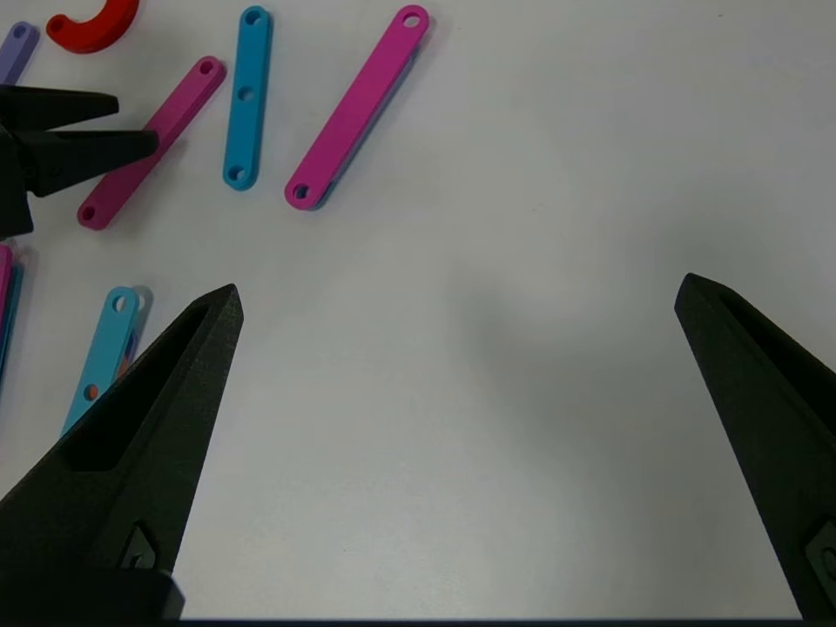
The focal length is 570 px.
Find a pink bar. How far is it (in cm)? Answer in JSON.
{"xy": [116, 188], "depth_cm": 33.5}
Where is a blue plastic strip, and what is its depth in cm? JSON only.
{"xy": [251, 62], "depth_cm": 33.4}
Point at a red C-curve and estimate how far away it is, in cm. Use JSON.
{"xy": [88, 36], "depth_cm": 37.0}
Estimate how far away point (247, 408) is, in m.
0.295
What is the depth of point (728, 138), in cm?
27.4
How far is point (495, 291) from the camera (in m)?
0.281
